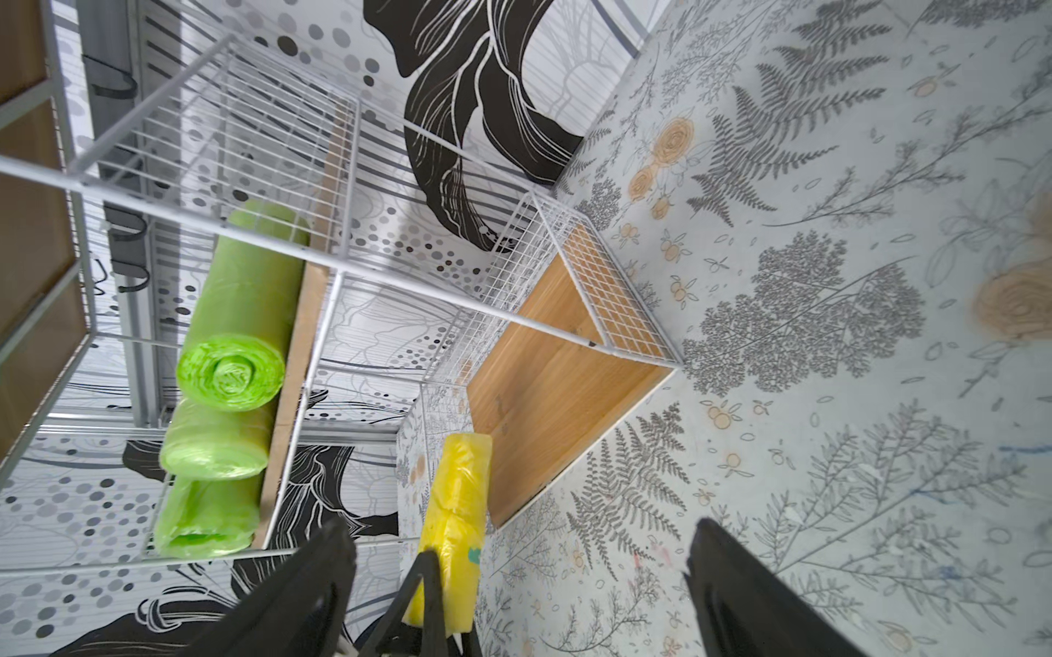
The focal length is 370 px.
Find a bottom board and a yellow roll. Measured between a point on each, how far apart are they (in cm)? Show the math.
Bottom board: at (549, 391), depth ≈ 38.7 cm
Yellow roll: at (455, 521), depth ≈ 34.0 cm
Offset across the image ≈ 13.9 cm
Depth offset = 38.7 - 34.0 = 4.7 cm
Straight-line distance = √(offset across the image² + depth offset²) = √(13.9² + 4.7²) = 14.7 cm
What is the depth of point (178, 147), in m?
0.379
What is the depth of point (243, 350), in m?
0.181
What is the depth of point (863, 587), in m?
0.182
